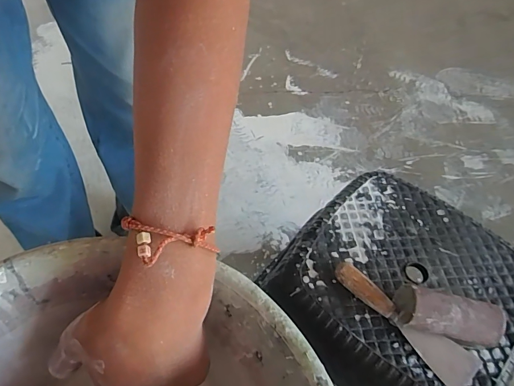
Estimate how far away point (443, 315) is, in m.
0.389
